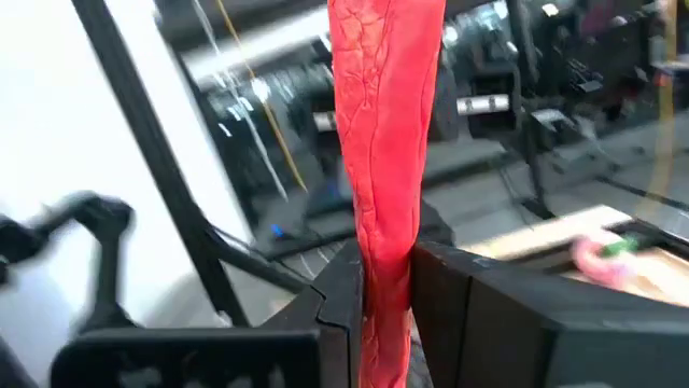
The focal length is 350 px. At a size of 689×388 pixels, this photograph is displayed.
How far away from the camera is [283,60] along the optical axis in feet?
11.485

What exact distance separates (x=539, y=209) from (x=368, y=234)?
2946mm

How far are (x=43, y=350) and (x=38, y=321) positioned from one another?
0.215 meters

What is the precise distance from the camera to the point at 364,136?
90 millimetres

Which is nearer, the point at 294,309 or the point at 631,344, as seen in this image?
the point at 631,344

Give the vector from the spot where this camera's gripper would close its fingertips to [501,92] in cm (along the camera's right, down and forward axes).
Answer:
(12.7, -11.1, 20.8)

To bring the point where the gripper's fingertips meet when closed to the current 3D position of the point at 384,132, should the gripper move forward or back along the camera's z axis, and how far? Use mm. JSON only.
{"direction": "back", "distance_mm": 19}

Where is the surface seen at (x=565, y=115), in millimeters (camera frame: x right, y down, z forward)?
(1291, -467, 2077)

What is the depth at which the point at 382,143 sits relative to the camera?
9.1 cm

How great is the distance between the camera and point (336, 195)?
1175mm

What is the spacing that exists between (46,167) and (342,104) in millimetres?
3123

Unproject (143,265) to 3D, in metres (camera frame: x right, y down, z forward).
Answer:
(-1.808, 0.627, 3.018)

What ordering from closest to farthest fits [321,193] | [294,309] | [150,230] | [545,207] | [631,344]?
[631,344]
[294,309]
[321,193]
[545,207]
[150,230]

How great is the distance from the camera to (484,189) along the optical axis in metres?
3.482

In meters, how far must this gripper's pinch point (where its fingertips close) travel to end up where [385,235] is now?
0.015

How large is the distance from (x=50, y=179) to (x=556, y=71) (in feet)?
11.183

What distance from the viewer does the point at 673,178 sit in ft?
8.161

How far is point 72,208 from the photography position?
66.4 centimetres

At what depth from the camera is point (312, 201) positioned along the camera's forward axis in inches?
49.79

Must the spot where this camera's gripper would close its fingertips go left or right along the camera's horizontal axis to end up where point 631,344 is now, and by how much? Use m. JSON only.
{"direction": "right", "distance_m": 0.019}

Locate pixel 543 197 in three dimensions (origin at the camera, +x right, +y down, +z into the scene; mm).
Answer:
(1456, 31, 2624)

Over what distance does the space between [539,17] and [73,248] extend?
4.213m

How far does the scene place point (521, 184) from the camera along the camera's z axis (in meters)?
3.236

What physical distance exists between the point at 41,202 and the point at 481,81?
305.0 centimetres

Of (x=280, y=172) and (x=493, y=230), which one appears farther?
(x=280, y=172)

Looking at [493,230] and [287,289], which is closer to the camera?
[287,289]

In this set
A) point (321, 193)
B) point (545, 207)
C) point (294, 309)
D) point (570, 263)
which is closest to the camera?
point (294, 309)
